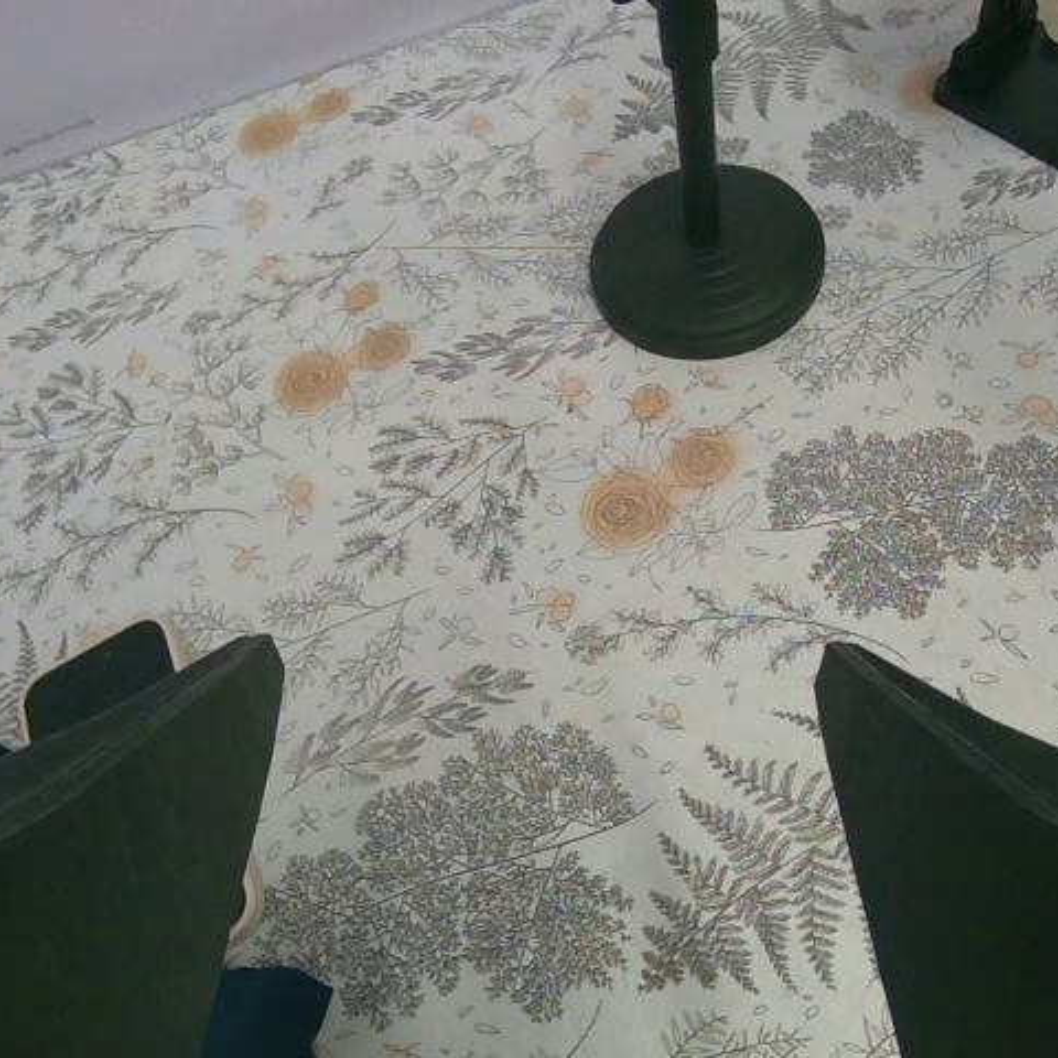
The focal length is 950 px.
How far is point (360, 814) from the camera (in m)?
0.374
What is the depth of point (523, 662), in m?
0.390
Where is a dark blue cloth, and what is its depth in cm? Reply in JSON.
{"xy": [267, 1001], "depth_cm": 31.6}
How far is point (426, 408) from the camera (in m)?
0.459
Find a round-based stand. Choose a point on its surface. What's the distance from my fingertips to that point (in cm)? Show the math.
Where the fingertips would meet: at (553, 658), depth ≈ 14.9 cm
Round-based stand: at (702, 303), depth ≈ 43.7 cm
Forward = object depth - fingertip depth = 43.7 - 14.9 = 28.8 cm
Right of the fingertips ≈ 6.4 cm
Down from the fingertips ≈ -12.7 cm
Total distance = √(forward² + right² + down²) = √(28.8² + 6.4² + (-12.7)²) = 32.1 cm
